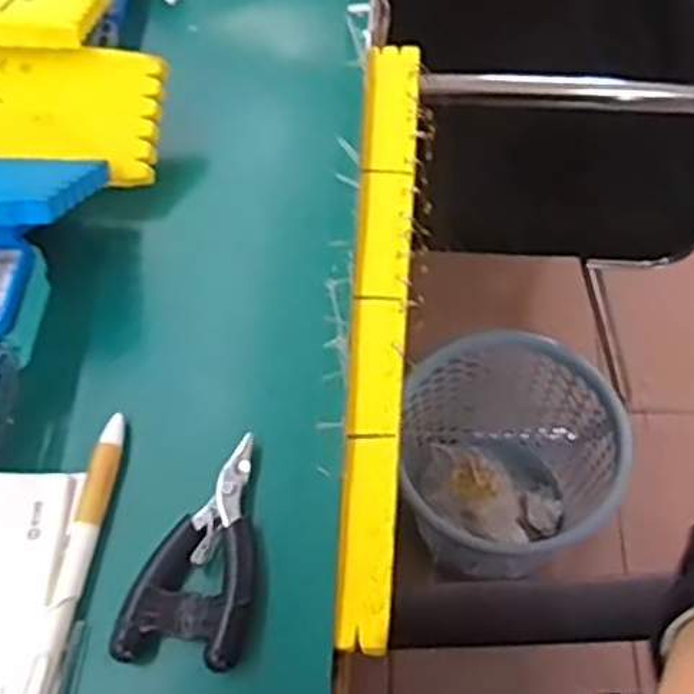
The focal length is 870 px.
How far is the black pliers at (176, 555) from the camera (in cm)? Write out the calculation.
Opposite edges: (250, 432), (115, 659)
True size parallel to the image plane ≈ 10.8 cm
Apparent size = √((250 − 115)² + (659 − 432)²) = 264 px
Depth = focal length × true size ÷ apparent size = 870 × 10.8 ÷ 264 = 35.6 cm
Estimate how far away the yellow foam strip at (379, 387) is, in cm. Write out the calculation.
Opposite edges: (394, 45), (360, 649)
True size parallel to the image plane ≈ 30.4 cm
Apparent size = √((394 − 360)² + (649 − 45)²) = 605 px
Depth = focal length × true size ÷ apparent size = 870 × 30.4 ÷ 605 = 43.7 cm
